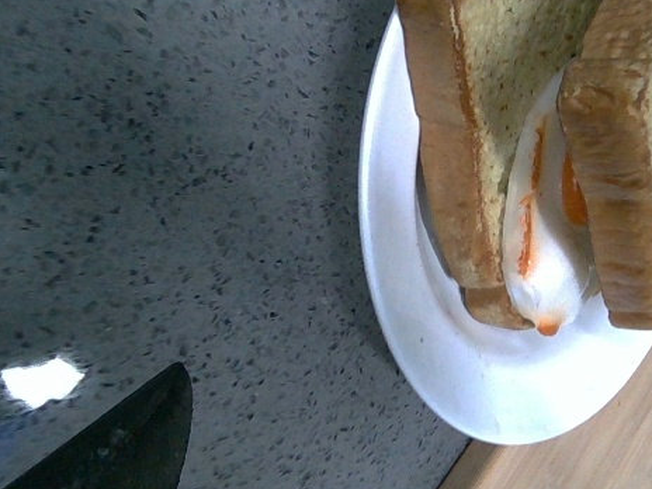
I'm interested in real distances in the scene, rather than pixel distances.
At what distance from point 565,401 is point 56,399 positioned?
0.182m

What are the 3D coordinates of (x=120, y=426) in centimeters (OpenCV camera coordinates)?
(-2.9, 2.6, 8.1)

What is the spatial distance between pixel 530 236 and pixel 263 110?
9.1cm

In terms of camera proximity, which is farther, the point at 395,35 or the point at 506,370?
the point at 506,370

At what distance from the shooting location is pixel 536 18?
159 mm

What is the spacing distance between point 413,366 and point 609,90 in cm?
9.1

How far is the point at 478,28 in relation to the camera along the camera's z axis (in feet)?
0.463

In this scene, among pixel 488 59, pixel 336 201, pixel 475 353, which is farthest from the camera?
pixel 475 353

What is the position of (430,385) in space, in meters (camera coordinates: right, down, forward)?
(0.033, 0.044, 0.171)

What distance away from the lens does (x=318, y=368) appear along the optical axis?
181 millimetres

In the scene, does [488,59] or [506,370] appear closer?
[488,59]

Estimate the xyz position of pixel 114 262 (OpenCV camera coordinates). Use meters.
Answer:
(-0.052, 0.005, 0.143)

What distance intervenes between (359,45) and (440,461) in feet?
0.522

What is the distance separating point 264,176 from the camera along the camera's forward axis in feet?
0.528

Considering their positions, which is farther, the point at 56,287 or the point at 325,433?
the point at 325,433

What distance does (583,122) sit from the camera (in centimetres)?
12.2

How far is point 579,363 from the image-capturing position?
0.226 metres

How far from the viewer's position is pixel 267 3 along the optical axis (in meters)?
0.157

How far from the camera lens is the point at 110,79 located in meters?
0.138

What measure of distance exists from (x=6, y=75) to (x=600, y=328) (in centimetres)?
22.8

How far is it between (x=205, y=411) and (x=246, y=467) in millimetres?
25

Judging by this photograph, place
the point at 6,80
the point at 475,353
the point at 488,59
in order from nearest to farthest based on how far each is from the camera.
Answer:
the point at 6,80, the point at 488,59, the point at 475,353

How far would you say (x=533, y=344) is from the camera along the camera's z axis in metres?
0.219
